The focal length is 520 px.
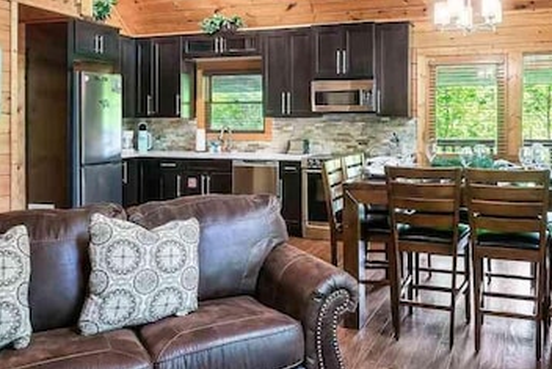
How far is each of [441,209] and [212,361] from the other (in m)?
1.55

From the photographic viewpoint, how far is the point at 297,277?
2.45 m

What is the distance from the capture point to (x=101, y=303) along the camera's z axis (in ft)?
7.71

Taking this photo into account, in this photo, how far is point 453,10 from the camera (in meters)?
3.34

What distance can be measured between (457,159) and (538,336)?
1.48 m

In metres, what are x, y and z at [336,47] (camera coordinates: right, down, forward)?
(0.68, -1.52, 5.69)

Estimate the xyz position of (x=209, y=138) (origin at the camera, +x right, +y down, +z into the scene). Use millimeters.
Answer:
(-836, -607, 6967)

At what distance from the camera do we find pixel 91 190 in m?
5.50

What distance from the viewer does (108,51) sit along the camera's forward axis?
571 cm

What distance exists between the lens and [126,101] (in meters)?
6.93

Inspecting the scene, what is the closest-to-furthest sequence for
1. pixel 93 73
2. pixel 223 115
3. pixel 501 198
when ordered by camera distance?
1. pixel 501 198
2. pixel 93 73
3. pixel 223 115

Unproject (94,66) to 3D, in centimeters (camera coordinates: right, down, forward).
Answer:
(-187, -125, 572)

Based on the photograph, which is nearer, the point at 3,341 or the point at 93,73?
the point at 3,341

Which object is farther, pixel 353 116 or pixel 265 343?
pixel 353 116

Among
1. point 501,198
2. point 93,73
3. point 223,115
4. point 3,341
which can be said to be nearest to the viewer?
point 3,341

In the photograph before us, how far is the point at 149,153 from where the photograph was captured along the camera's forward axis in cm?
668

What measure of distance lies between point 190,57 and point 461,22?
12.9 feet

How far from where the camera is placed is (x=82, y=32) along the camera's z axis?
5.32m

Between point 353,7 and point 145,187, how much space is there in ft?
10.8

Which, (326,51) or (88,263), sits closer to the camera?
(88,263)

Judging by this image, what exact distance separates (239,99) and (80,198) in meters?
2.30

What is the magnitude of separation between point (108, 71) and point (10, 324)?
163 inches

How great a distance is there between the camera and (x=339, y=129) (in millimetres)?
6157
